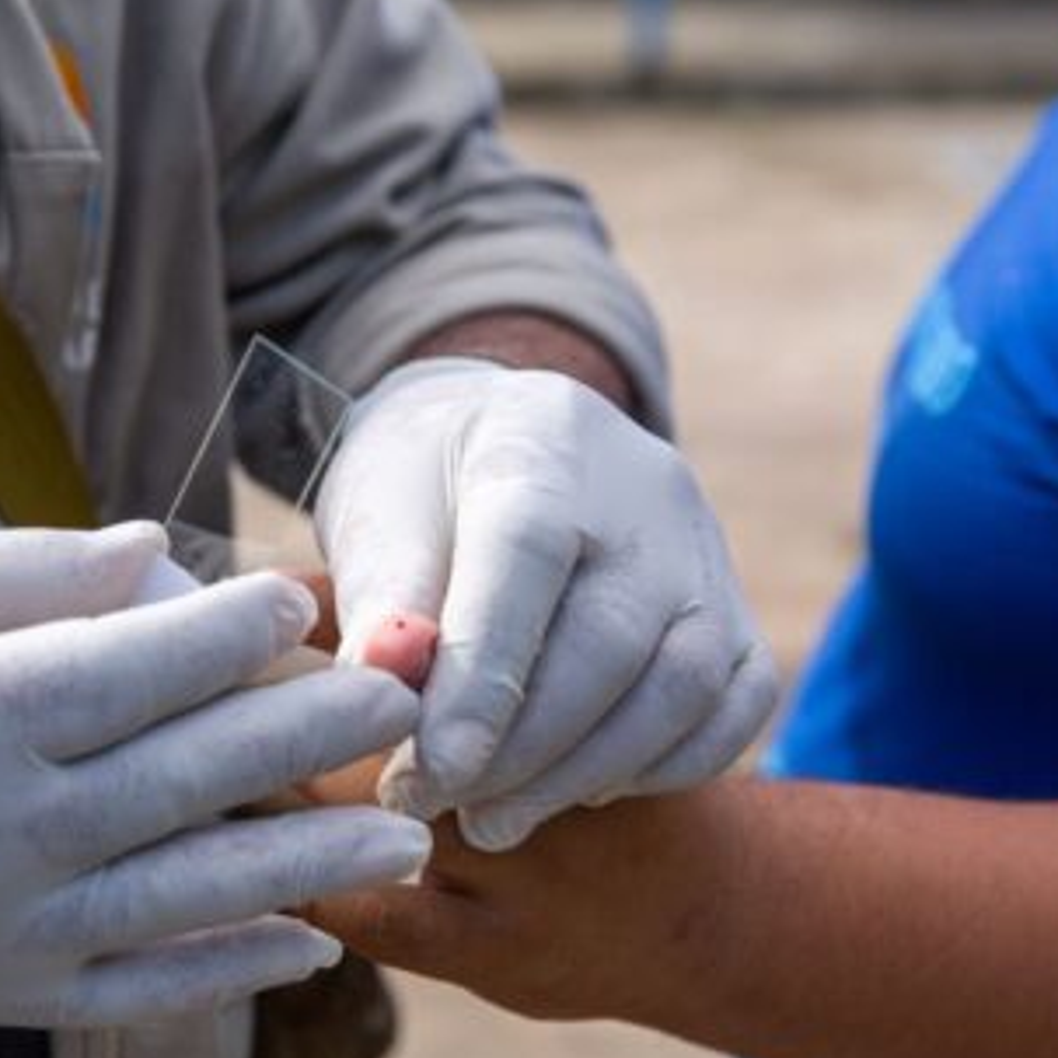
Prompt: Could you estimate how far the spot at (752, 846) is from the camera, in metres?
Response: 0.98 metres

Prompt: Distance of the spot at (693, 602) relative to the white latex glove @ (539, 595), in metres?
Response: 0.05 metres

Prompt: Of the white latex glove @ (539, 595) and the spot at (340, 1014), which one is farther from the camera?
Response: the spot at (340, 1014)

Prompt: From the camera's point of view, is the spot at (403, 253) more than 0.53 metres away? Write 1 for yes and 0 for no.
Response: 1

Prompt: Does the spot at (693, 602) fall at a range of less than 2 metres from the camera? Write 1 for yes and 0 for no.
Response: 1

